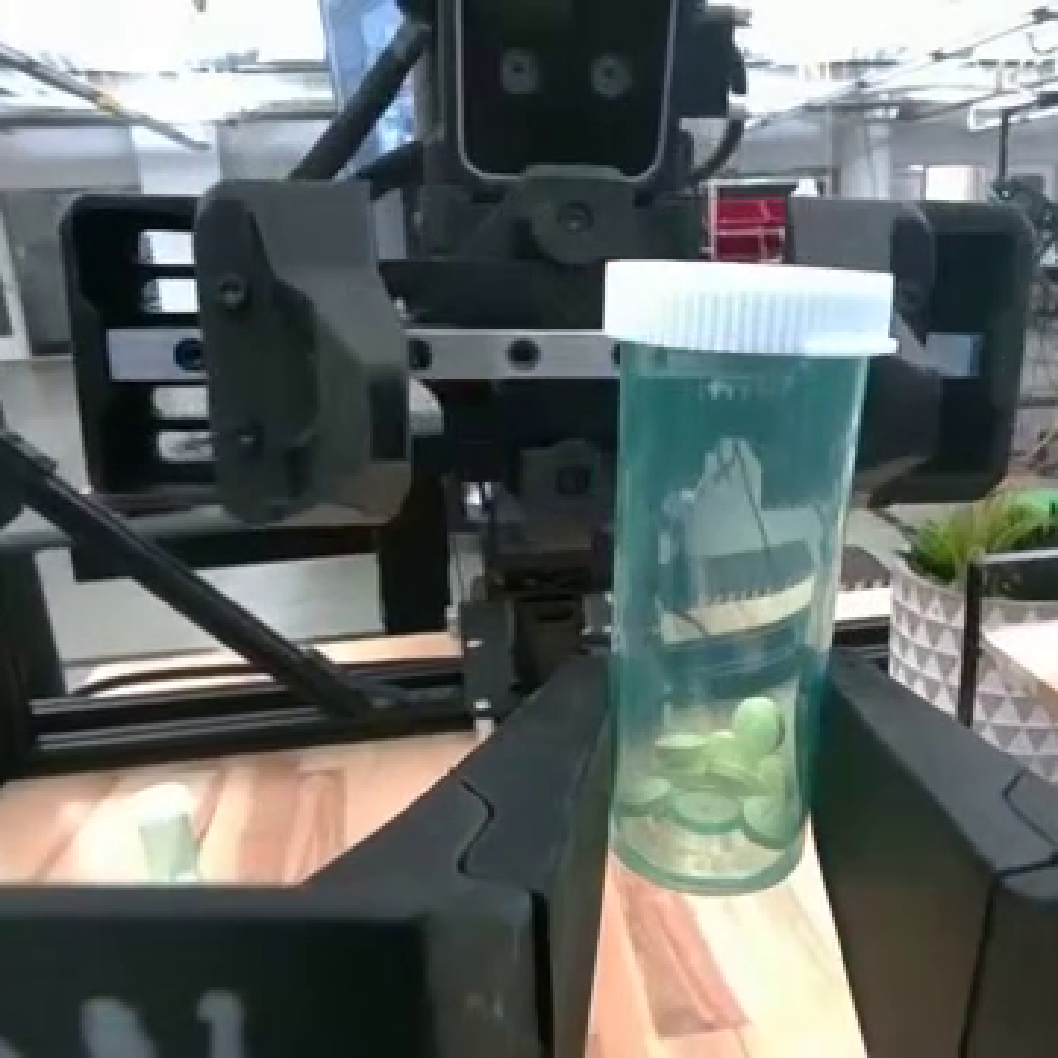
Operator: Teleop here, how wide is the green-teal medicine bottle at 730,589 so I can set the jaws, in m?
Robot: 0.02 meters.
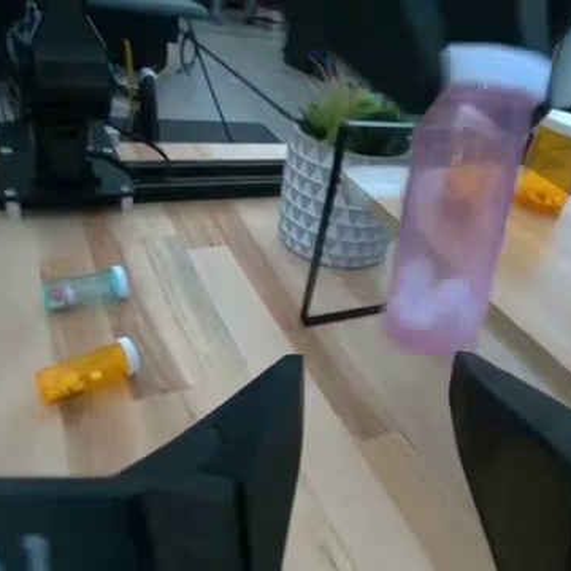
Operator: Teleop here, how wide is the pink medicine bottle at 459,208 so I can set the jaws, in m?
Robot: 0.02 meters.
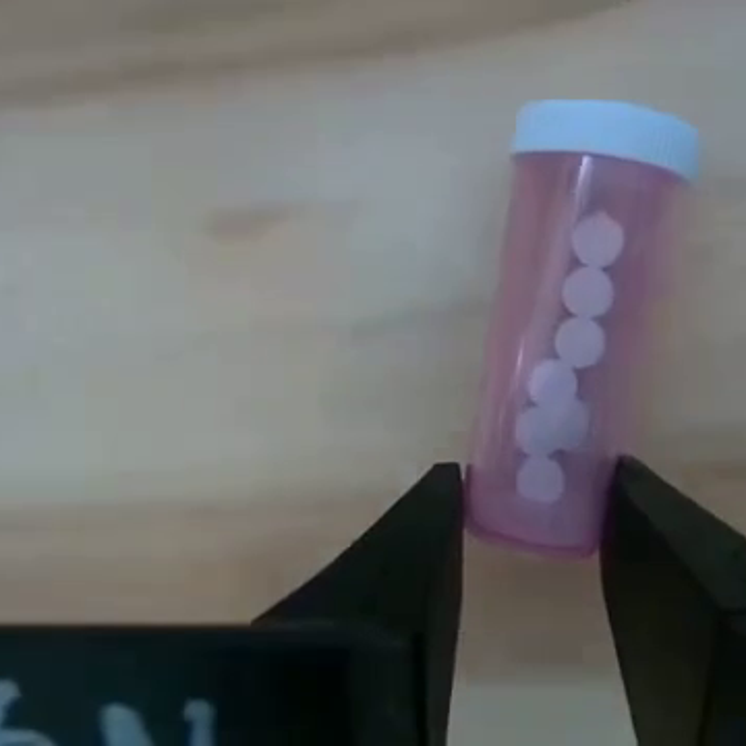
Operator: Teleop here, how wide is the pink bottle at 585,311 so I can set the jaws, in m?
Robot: 0.02 meters.
